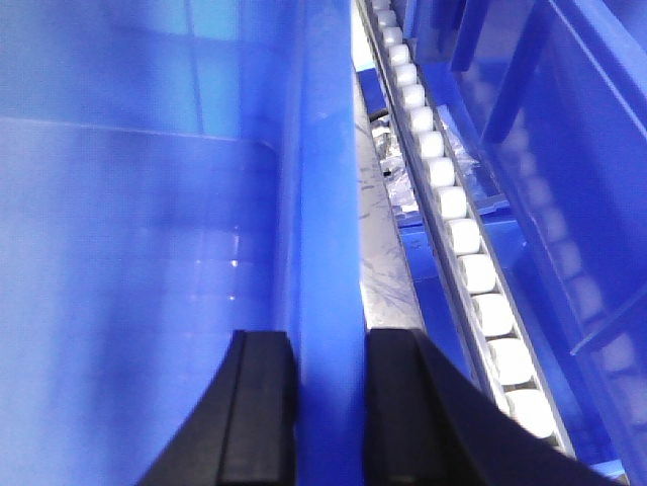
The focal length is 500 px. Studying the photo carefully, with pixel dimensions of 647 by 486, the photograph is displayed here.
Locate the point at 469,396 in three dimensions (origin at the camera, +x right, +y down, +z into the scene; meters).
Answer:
(0.025, 0.029, 0.085)

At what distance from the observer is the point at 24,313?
0.270 m

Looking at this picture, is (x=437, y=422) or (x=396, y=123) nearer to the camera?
(x=437, y=422)

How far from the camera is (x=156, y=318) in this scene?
0.275 metres

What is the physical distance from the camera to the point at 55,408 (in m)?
0.245

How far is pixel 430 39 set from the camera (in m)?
0.532

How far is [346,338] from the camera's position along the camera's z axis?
4.41 inches

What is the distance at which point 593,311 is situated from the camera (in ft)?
0.992

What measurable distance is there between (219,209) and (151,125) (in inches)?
2.90

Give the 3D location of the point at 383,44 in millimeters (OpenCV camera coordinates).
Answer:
(71, -217, 596)

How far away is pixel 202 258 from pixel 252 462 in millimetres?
234

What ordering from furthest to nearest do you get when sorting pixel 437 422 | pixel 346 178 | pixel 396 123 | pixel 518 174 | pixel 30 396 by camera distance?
1. pixel 396 123
2. pixel 518 174
3. pixel 30 396
4. pixel 346 178
5. pixel 437 422

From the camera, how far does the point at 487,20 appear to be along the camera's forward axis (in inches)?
16.71

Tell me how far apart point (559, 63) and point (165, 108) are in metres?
0.245

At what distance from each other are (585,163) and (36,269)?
0.320 meters

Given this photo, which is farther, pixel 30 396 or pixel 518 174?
pixel 518 174

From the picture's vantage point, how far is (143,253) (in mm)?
294

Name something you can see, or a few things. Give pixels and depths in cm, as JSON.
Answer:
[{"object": "roller track", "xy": [454, 223], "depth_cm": 42.1}]
